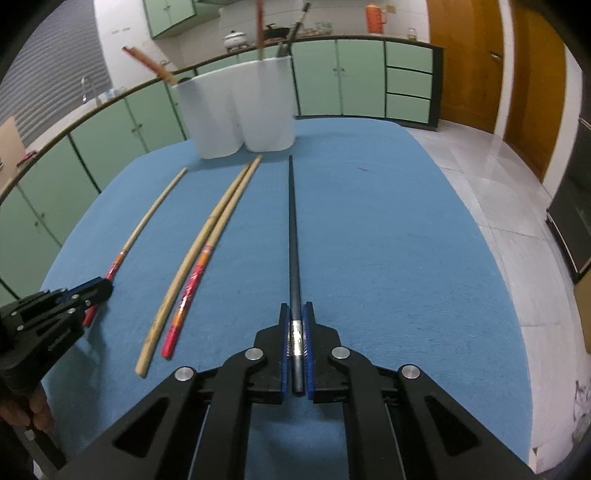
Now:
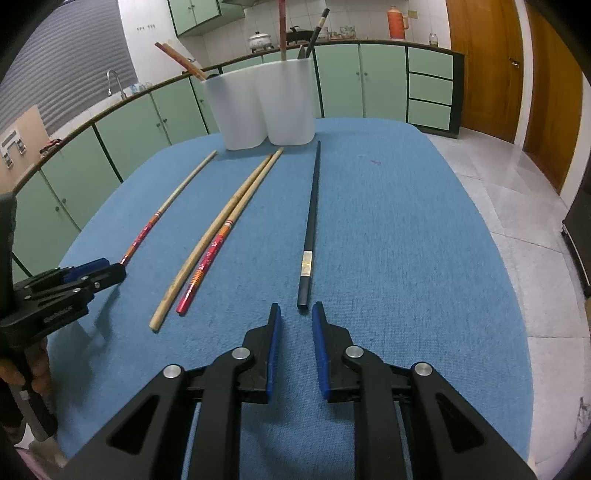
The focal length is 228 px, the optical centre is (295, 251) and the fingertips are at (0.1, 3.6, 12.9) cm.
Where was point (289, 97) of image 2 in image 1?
[266, 99]
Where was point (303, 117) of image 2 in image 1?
[282, 120]
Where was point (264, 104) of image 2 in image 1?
[240, 107]
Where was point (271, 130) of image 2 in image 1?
[248, 135]
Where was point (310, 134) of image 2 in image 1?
[289, 138]
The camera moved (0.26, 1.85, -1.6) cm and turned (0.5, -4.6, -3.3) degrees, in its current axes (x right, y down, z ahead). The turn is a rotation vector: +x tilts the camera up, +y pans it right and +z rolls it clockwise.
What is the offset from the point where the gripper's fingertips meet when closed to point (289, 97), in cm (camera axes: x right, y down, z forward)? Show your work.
Same point in image 1: (266, 99)
Lens distortion: too large to triangulate
Depth by eye ~ 23.7 cm
Right of the camera ~ -0.8 cm
Down from the camera ~ -19.2 cm
Offset = (right, down, depth) - fingertips = (-0.8, -19.2, 23.7) - (0.1, 3.6, 12.9) = (-0.9, -22.8, 10.8) cm
Is that point where the fingertips would close? no
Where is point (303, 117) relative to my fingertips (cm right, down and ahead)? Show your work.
Same point in image 1: (282, 120)
Lens distortion: too large to triangulate
Depth by eye ~ 26.1 cm
Right of the camera ~ 1.1 cm
Down from the camera ~ -17.5 cm
Offset = (right, down, depth) - fingertips = (1.1, -17.5, 26.1) - (0.1, 3.6, 12.9) = (1.0, -21.1, 13.2) cm
Is that point where the fingertips would close? no
